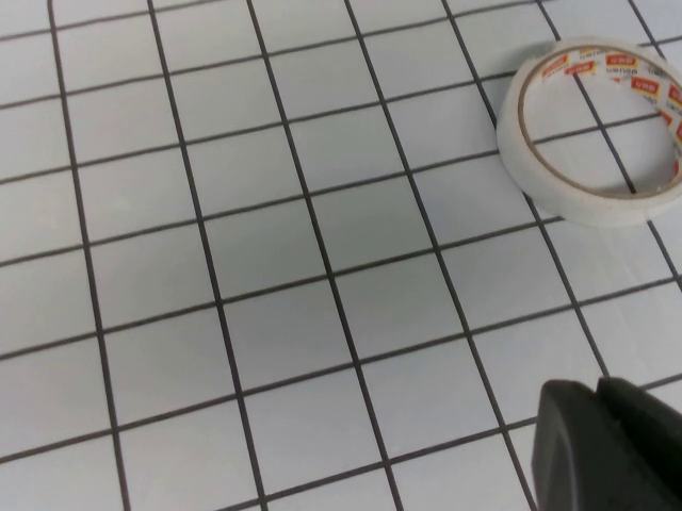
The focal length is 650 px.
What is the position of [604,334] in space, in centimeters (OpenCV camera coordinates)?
(11.5, 3.1, 28.9)

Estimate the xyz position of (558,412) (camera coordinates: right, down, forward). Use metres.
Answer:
(0.034, 0.023, 0.103)

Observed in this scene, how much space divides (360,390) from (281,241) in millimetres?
78

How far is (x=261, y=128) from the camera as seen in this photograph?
32.4cm

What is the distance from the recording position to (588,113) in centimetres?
33.3

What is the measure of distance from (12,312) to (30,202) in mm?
53

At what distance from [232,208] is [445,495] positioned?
0.157 m

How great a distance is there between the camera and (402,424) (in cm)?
26.8

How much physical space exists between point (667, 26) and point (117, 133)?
301 millimetres

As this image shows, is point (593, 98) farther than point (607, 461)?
Yes

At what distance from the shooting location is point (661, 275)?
0.302 m

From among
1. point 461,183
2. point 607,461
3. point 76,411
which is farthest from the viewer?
point 461,183

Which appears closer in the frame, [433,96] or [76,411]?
[76,411]

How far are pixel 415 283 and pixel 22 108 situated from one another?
0.210 metres

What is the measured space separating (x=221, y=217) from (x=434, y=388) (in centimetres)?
12.4

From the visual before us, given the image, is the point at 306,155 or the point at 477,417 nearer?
the point at 477,417

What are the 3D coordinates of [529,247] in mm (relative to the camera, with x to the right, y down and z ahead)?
(86, -8, 304)

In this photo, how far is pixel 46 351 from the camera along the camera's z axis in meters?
0.273

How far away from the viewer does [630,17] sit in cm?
36.5

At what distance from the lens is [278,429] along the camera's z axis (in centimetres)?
26.5

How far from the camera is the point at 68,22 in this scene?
0.344m

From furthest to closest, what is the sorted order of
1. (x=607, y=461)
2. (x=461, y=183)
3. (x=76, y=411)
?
(x=461, y=183), (x=76, y=411), (x=607, y=461)

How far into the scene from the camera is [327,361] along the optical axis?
0.910 ft
